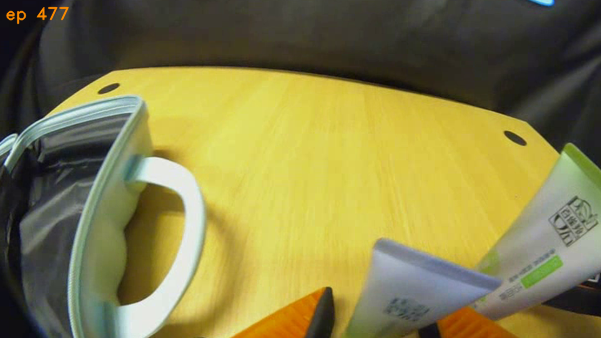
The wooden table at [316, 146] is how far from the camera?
30.1 centimeters

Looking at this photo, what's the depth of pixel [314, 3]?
40.6 centimeters

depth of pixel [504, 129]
42.2 centimeters

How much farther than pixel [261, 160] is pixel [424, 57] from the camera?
16.9 centimeters

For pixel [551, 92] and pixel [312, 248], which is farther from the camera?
pixel [551, 92]

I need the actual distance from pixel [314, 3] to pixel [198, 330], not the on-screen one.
53.6 centimeters

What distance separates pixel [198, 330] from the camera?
13.5 centimeters

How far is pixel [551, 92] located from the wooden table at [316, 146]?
60.5 centimeters

